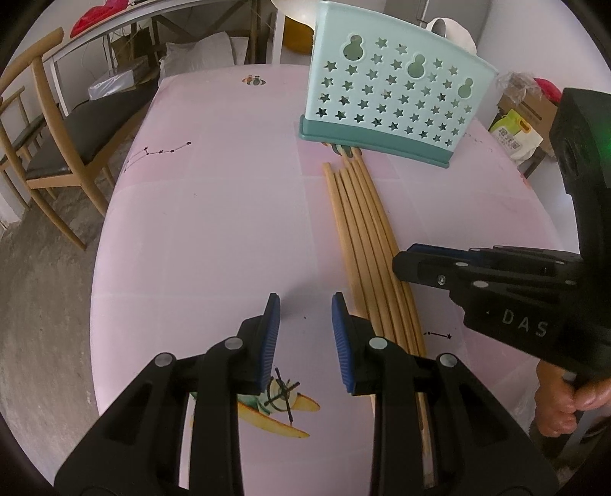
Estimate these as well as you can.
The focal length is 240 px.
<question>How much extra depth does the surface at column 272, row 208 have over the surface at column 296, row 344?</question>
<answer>2 inches</answer>
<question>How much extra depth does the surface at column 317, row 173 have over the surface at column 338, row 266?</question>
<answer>2 inches</answer>
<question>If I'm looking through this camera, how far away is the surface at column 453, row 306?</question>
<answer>6 inches</answer>
